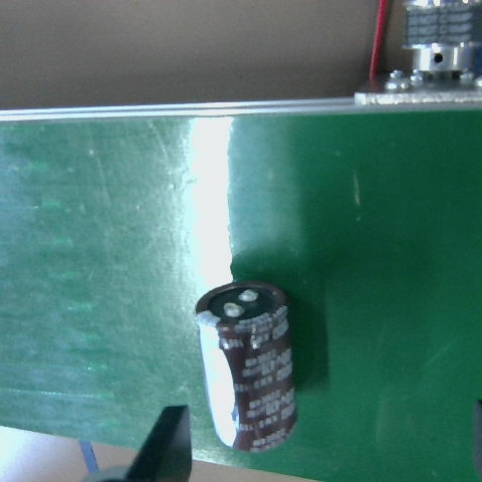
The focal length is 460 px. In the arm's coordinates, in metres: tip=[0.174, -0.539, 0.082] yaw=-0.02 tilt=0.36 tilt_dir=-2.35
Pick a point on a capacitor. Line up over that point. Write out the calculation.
Capacitor: at (245, 341)
Where the gripper would land: (334, 389)
Gap right in the image: about -0.024 m
Gap up in the image: about 0.033 m
Image right, in the arm's axes = (cos(yaw), sin(yaw)) = (cos(-0.02), sin(-0.02)) = (1.000, -0.020)
Image up, in the arm's axes = (-sin(yaw), cos(yaw)) = (0.020, 1.000)
Move = gap right * image right + gap up * image up = -0.024 * (1.000, -0.020) + 0.033 * (0.020, 1.000) = (-0.023, 0.033) m
New position = tip + move = (0.174, -0.539) + (-0.023, 0.033) = (0.151, -0.506) m
Distance to move = sqrt((-0.023)^2 + 0.033^2) = 0.040 m
Lined up already (within 0.02 m)? 0.040 >= 0.02, so no
